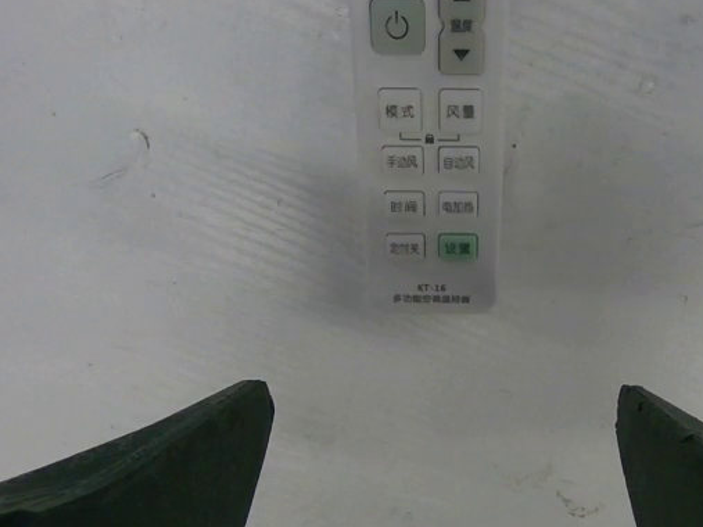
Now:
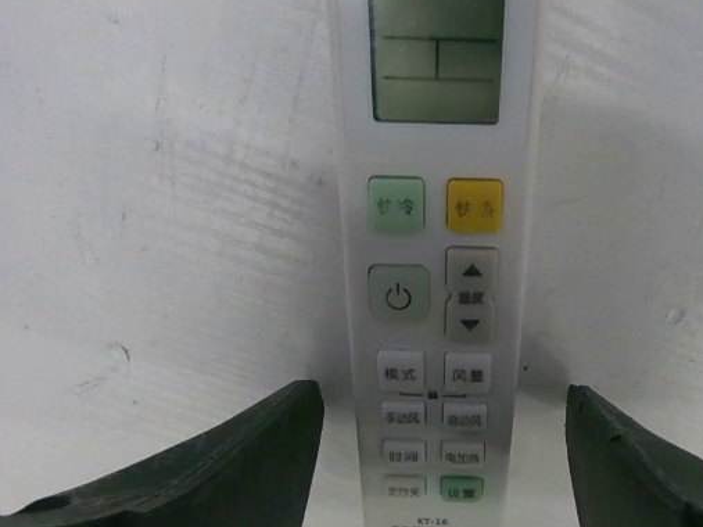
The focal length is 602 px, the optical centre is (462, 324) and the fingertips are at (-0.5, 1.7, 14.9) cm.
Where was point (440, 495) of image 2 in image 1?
[438, 255]
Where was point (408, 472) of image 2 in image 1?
[408, 229]
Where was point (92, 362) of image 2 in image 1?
[113, 152]
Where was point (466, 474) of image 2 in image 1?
[462, 231]
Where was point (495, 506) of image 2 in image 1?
[489, 265]
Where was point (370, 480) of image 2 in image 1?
[374, 239]
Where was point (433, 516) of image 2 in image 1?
[432, 282]
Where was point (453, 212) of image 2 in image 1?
out of view
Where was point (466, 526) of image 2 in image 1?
[463, 292]
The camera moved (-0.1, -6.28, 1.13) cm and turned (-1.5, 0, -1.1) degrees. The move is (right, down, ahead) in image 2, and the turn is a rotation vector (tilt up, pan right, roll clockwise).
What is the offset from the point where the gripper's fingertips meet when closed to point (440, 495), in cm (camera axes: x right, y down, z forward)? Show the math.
Match in image 1: (438, 255)
Lens distortion: small
With the camera's turn undone = (438, 255) rotated by (1.5, 0, 1.1) degrees = (439, 239)
Shift in y = 239 - 495 = -256 px
Pixels from centre = 239 - 324 = -85 px
Depth = (focal length × move down - pixels from centre × move ahead) / shift = (602 × (-6.28) - (-85) × 1.13) / (-256) = (-3780.56 - (-96.05)) / (-256) = -3684.51 / (-256) = 14.4 cm
Right of the camera = (x - centre x) × depth / focal length = (440 - 462) × 14.4 / 602 = -0.5 cm
Down from the camera = (y - centre y) × depth / focal length = (495 - 324) × 14.4 / 602 = 4.1 cm
Offset = (right, down, depth) - fingertips = (-0.5, 4.1, 14.4) - (-0.5, 1.7, 14.9) = (0.0, 2.4, -0.5) cm
Would the fingertips close on that exact spot? maybe
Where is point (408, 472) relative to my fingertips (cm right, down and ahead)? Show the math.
Match in image 1: (408, 229)
Lens distortion: small
With the camera's turn undone = (408, 229) rotated by (1.5, 0, 1.1) degrees = (410, 212)
Shift in y = 212 - 472 = -260 px
Pixels from centre = 212 - 324 = -112 px
Depth = (focal length × move down - pixels from centre × move ahead) / shift = (602 × (-6.28) - (-112) × 1.13) / (-260) = (-3780.56 - (-126.56)) / (-260) = -3654 / (-260) = 14.1 cm
Right of the camera = (x - centre x) × depth / focal length = (408 - 462) × 14.1 / 602 = -1.3 cm
Down from the camera = (y - centre y) × depth / focal length = (472 - 324) × 14.1 / 602 = 3.5 cm
Offset = (right, down, depth) - fingertips = (-1.3, 3.5, 14.1) - (-0.5, 1.7, 14.9) = (-0.8, 1.8, -0.8) cm
Would the fingertips close on that exact spot? yes
